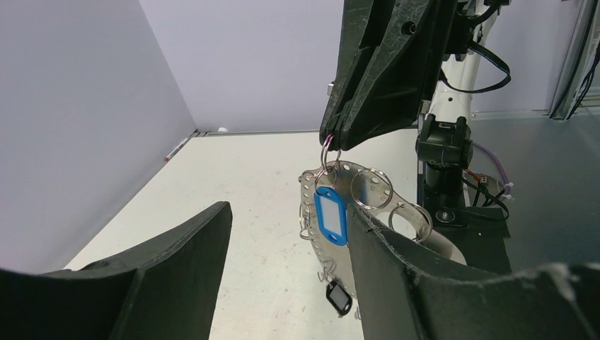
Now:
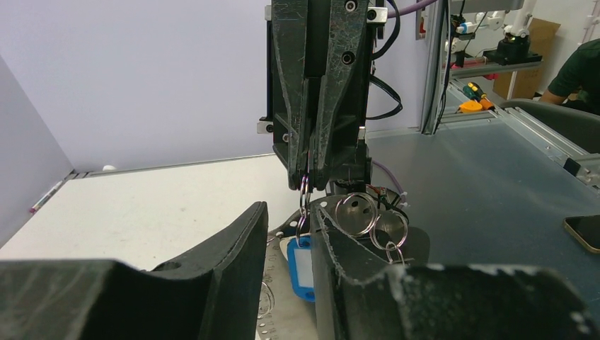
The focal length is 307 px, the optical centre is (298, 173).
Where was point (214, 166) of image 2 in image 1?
[310, 136]
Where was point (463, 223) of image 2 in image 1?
[583, 229]
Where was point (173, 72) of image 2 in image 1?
[281, 44]
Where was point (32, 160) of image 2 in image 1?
[168, 118]
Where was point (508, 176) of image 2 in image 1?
out of view
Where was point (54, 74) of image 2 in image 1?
[187, 46]
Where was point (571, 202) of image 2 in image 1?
out of view
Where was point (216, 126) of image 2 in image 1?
[316, 97]
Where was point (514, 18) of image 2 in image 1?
out of view
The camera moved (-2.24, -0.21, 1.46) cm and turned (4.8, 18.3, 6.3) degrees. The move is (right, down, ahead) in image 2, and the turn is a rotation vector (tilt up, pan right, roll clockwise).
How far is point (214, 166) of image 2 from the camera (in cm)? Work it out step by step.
In image 1: (310, 136)
Lens distortion: small
Without the rotation = (310, 136) rotated by (-4.8, -18.3, -6.3) degrees = (207, 166)
Parallax in x = 207 - 214 = -7 px, too small to triangulate
Depth ~ 81.4 cm
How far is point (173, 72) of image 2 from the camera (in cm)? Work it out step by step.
In image 1: (281, 44)
Lens distortion: small
Without the rotation = (281, 44) rotated by (-4.8, -18.3, -6.3) degrees = (166, 73)
Parallax in x = 166 - 173 = -7 px, too small to triangulate
Depth ~ 76.4 cm
